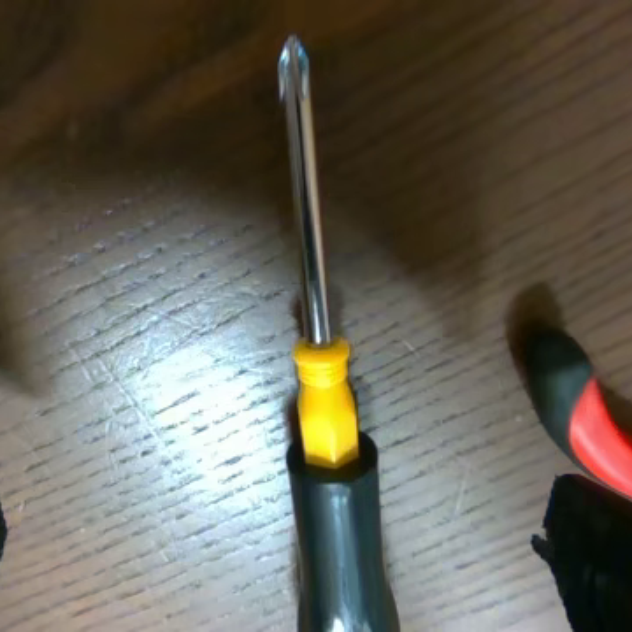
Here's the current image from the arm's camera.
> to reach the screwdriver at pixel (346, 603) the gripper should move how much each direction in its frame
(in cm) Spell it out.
Right: two centimetres, down: three centimetres, forward: one centimetre
